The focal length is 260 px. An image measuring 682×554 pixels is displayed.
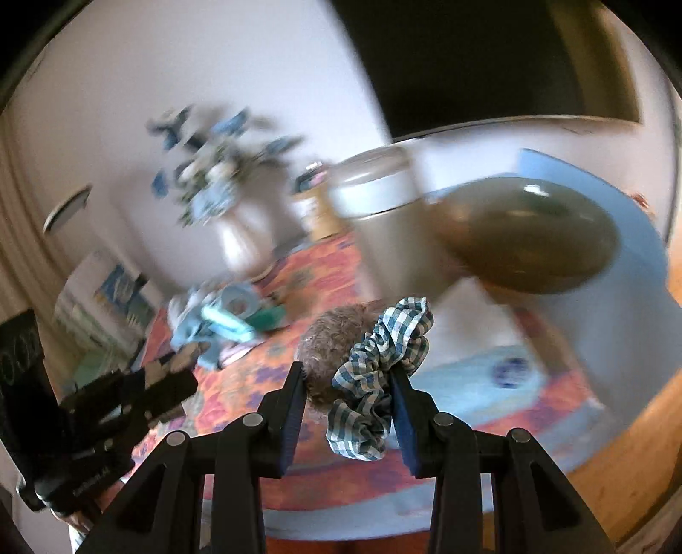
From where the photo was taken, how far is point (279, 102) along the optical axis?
0.408 meters

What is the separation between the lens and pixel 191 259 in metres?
0.625

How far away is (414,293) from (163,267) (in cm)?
72.1

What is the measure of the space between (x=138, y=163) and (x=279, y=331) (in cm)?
56.0

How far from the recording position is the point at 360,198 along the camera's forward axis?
16.0 cm

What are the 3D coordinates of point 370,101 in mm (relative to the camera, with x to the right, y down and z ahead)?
(53, -410, 420)

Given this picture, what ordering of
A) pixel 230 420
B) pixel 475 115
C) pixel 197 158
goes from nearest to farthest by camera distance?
1. pixel 230 420
2. pixel 475 115
3. pixel 197 158

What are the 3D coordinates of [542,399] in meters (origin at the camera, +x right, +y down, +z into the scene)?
(0.179, 0.087, 0.175)

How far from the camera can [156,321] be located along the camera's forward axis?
1.877ft

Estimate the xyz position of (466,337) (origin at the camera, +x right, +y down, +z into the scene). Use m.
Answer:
(0.098, 0.028, 0.193)

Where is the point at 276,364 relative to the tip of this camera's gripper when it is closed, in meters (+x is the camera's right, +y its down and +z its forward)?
(-0.093, 0.046, 0.213)

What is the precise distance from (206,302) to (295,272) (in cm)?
17.9

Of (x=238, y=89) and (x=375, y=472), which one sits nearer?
(x=375, y=472)

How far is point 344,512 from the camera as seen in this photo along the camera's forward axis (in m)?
0.177

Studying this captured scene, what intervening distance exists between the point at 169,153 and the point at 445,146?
24.89 inches

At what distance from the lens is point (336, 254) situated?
48.6cm

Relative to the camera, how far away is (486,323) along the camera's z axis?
0.636 feet

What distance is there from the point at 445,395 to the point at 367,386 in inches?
3.92

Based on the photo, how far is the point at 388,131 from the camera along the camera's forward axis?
38.7 centimetres

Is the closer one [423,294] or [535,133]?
[423,294]

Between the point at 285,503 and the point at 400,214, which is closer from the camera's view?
the point at 400,214

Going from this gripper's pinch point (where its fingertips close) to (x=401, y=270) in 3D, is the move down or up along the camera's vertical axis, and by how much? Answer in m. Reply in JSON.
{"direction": "up", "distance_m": 0.061}

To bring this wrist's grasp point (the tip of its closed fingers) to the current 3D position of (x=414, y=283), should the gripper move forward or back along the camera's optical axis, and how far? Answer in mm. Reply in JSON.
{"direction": "forward", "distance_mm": 78}

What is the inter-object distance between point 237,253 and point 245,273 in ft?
0.158

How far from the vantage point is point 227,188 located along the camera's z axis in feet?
1.334

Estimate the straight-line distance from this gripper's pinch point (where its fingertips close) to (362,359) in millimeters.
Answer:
28

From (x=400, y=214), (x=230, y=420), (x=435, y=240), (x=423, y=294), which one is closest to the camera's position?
(x=400, y=214)
